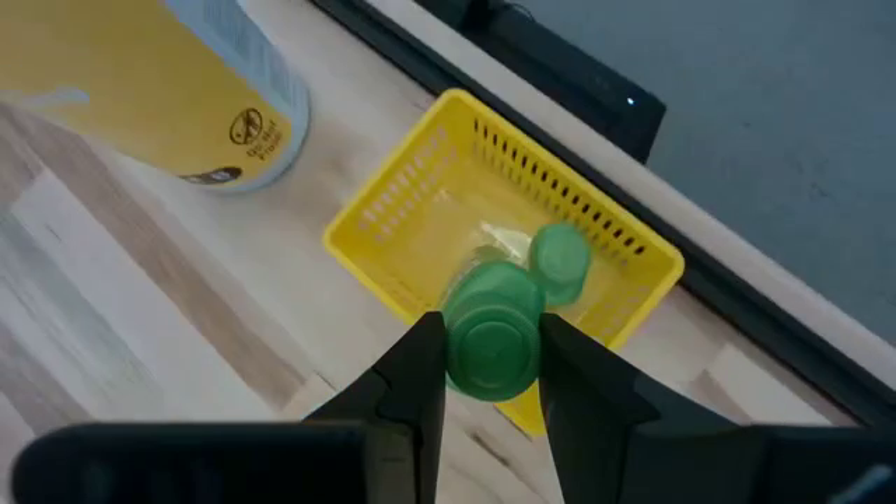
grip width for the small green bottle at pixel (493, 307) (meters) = 0.019
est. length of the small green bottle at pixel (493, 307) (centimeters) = 3.3
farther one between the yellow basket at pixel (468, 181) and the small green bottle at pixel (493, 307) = yellow basket
